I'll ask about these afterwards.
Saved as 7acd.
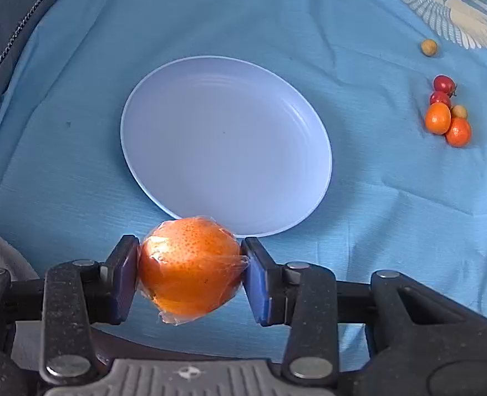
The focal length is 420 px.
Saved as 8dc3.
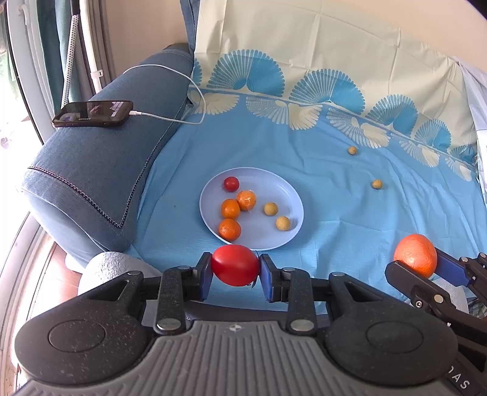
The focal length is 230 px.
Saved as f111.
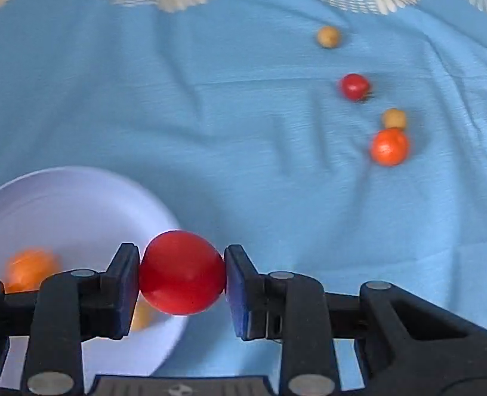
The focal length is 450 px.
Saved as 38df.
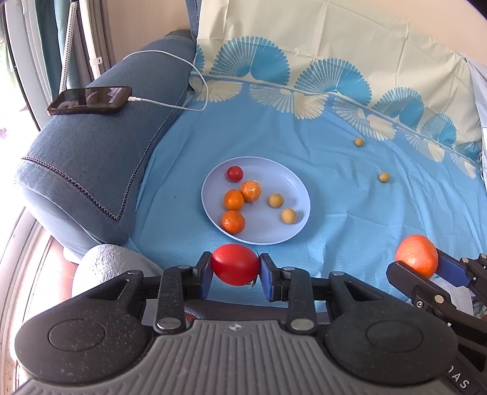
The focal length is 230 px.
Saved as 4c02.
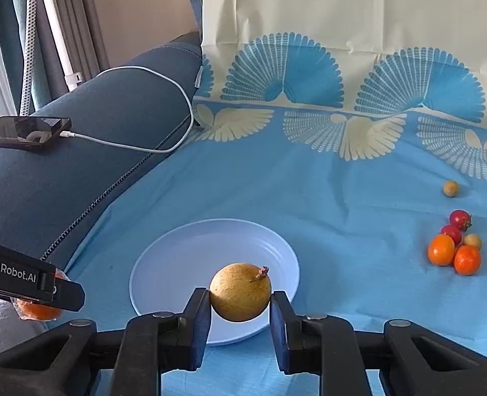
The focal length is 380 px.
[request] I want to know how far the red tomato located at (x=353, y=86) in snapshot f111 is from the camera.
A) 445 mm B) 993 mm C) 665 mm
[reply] A)
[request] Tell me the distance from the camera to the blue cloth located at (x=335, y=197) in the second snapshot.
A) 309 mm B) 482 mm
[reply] B)
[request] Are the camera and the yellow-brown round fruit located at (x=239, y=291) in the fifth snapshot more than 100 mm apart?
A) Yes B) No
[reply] A)
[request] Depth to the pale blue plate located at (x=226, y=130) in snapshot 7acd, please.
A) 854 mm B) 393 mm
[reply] B)
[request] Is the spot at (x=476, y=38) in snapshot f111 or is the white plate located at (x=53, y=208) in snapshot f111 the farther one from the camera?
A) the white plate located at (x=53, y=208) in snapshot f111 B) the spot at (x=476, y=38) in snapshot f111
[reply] B)
